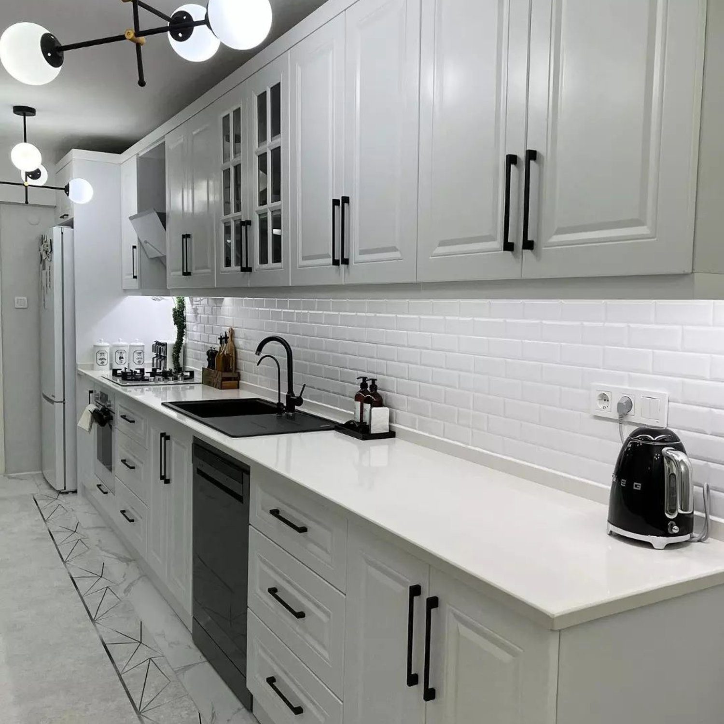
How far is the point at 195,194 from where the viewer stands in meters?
3.62

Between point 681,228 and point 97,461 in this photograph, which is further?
point 97,461

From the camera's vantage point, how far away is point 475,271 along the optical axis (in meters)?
1.77

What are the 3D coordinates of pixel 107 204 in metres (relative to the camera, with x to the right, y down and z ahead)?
(-1.90, -1.17, 5.08)

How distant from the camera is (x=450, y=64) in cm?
183

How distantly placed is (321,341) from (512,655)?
2136 millimetres

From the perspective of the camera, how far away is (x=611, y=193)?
1403 mm

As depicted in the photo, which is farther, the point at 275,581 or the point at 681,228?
the point at 275,581

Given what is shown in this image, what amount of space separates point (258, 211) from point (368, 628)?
6.20ft

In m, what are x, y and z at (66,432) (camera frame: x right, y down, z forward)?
(-2.25, 0.54, 5.19)

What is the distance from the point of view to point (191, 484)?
288 centimetres

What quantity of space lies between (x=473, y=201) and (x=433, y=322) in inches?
31.4

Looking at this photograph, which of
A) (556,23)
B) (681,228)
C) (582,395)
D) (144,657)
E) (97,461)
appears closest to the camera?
(681,228)

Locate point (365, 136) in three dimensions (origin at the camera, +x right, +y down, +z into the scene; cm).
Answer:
(1, -73, 221)

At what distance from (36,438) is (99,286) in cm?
167

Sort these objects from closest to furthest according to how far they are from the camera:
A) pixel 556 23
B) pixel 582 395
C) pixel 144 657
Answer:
pixel 556 23 → pixel 582 395 → pixel 144 657

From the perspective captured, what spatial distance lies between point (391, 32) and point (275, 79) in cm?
85

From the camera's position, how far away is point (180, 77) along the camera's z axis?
12.1ft

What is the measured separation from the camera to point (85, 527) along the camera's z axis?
4469mm

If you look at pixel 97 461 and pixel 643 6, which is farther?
pixel 97 461

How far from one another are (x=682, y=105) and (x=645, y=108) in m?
0.08

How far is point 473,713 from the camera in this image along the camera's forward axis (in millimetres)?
1364

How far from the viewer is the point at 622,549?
1488mm
